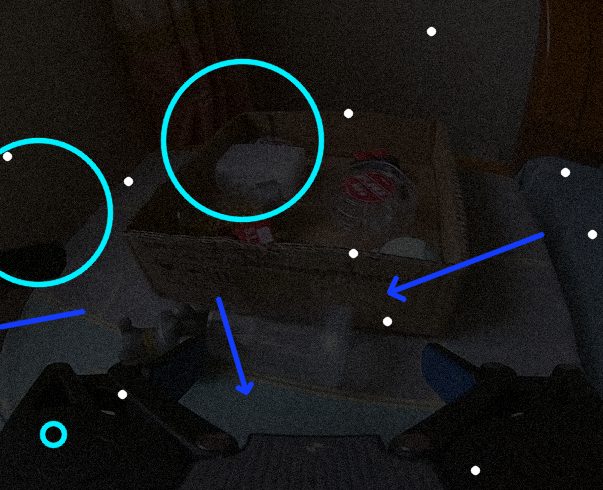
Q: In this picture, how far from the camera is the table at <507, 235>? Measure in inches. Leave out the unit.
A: 12.1
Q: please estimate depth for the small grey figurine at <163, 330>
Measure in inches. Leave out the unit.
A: 8.4
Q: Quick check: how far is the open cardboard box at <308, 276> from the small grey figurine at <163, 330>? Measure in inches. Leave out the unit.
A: 4.2
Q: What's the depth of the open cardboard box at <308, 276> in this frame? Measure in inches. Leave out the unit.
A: 8.5
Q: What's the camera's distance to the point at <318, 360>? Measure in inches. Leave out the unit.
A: 7.6
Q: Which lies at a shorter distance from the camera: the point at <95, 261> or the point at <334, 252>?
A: point at <334, 252>
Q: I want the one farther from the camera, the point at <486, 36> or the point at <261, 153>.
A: point at <486, 36>
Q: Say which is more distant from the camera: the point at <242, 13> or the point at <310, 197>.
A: point at <242, 13>
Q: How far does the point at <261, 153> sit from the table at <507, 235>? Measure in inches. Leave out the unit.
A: 10.8
